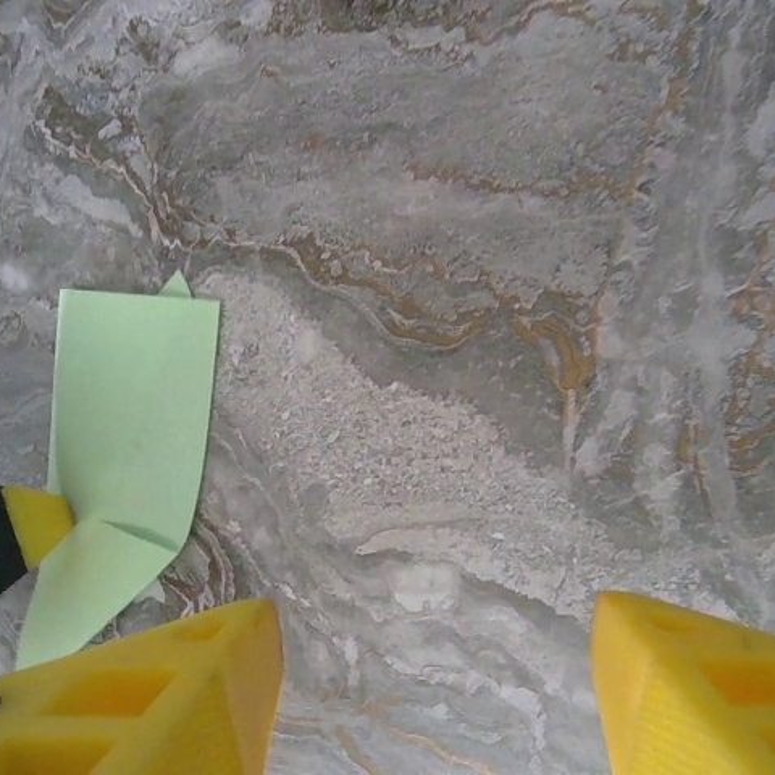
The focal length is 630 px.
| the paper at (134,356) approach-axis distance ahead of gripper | 18.2 cm |
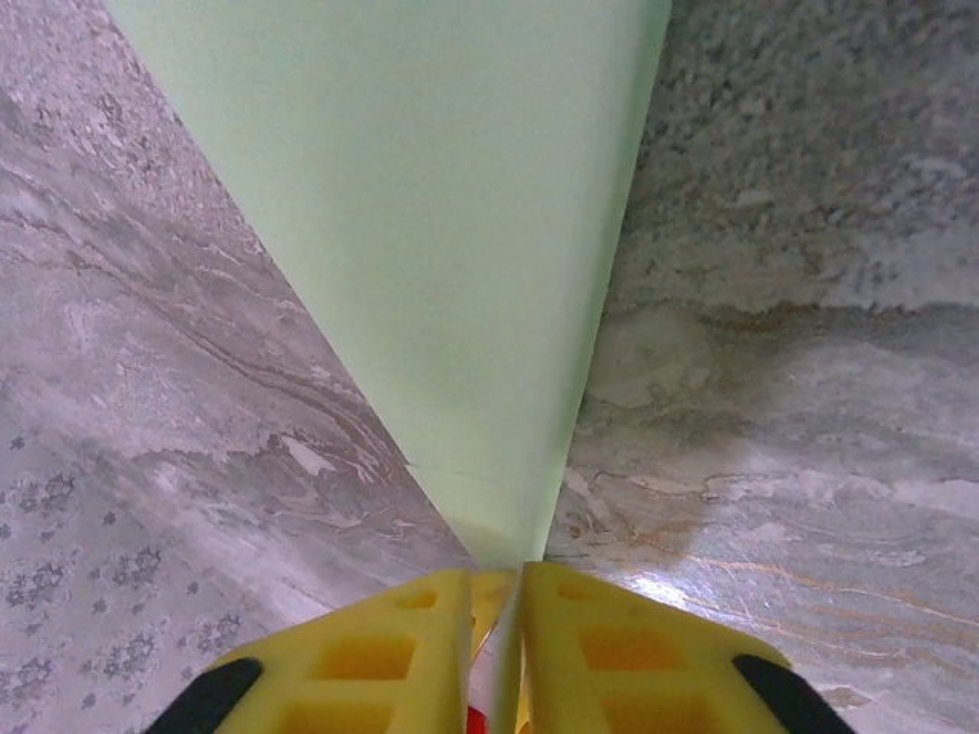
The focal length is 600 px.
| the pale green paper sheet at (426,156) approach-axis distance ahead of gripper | 1.1 cm |
